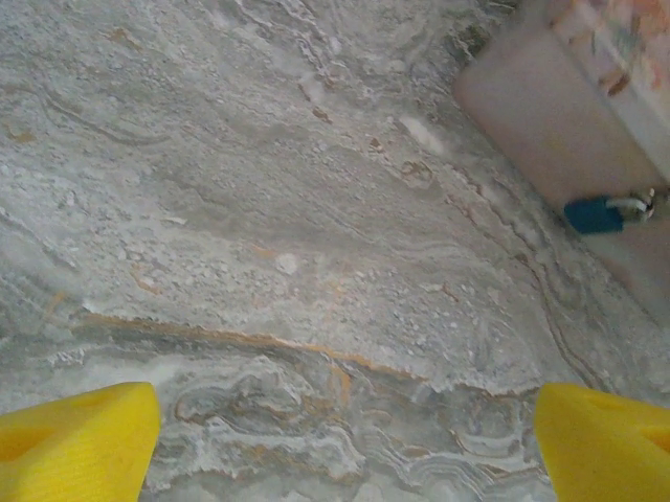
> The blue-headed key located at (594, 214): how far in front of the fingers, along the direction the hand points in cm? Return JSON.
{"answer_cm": 16.5}
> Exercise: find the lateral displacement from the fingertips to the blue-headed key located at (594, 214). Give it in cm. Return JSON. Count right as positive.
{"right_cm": 15.0}
